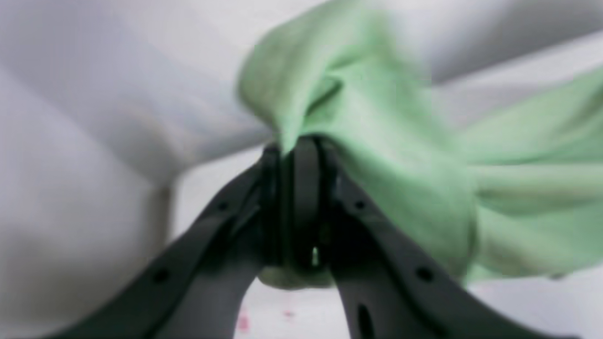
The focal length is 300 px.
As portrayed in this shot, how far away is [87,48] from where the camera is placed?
0.464 m

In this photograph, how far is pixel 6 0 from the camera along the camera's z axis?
40.6cm

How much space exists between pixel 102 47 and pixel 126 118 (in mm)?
141

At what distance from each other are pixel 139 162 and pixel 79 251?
0.212 m

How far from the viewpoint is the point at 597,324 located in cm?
33.0

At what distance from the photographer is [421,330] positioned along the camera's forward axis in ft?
0.172

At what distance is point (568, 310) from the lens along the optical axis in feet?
1.137

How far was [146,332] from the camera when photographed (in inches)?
1.89

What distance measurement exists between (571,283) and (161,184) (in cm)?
76.3

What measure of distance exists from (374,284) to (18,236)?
60.1cm

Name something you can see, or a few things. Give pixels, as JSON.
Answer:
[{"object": "shirt", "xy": [378, 140]}]

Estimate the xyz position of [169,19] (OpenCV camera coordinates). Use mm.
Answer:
(-195, -221, 443)

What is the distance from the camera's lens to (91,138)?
590 mm

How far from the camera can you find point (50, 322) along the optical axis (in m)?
0.468

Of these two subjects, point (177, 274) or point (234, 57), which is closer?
point (177, 274)

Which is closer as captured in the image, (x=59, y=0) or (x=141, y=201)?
(x=59, y=0)

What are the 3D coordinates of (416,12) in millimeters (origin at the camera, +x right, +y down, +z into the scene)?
(175, -239, 464)

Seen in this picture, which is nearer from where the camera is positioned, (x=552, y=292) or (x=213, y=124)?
(x=552, y=292)
